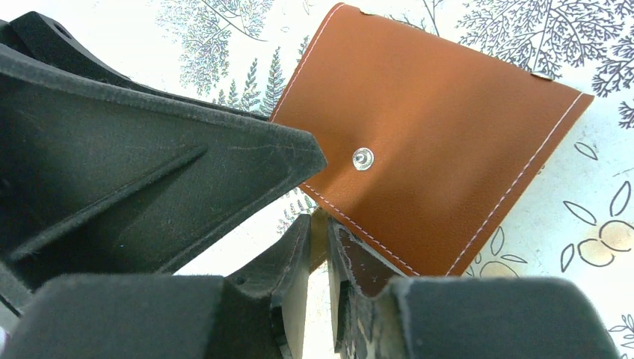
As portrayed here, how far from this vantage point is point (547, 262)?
10.7 cm

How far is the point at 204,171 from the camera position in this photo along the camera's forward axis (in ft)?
0.295

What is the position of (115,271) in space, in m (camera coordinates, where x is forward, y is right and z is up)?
(0.087, -0.055, -0.024)

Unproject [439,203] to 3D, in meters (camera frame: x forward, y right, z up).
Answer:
(0.109, 0.041, -0.007)

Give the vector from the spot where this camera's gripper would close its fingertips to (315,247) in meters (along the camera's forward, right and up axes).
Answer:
(0.000, -0.001, -0.012)

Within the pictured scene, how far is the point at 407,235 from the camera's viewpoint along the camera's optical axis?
113mm

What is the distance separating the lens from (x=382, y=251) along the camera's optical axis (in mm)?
116

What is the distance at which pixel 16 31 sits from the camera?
12.6 cm

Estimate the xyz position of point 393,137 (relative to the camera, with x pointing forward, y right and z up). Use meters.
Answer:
(0.119, 0.027, 0.017)

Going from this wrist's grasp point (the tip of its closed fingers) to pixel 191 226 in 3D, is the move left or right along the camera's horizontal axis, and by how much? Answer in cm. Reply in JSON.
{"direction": "left", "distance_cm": 3.6}

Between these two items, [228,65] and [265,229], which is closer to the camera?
[265,229]

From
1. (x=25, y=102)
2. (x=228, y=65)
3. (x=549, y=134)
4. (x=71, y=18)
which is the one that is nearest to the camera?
(x=25, y=102)

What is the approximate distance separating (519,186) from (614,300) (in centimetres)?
4.5

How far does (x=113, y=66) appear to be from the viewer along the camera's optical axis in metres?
0.295

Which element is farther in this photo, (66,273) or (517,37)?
(517,37)

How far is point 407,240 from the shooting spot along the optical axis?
0.372ft

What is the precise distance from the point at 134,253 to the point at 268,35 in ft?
0.471

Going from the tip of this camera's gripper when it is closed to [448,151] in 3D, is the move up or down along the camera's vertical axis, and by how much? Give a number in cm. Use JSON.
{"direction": "up", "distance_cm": 2.9}

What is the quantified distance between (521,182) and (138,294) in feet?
0.345

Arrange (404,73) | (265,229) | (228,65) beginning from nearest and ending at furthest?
1. (404,73)
2. (265,229)
3. (228,65)

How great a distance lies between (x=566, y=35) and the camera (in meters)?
0.107

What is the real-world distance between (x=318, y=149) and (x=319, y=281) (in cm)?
8.1

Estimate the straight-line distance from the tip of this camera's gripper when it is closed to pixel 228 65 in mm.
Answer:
121

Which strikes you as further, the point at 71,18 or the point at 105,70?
the point at 71,18

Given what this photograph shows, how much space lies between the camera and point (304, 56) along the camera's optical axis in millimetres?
142

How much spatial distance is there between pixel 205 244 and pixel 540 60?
0.126 m

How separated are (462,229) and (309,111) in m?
0.076
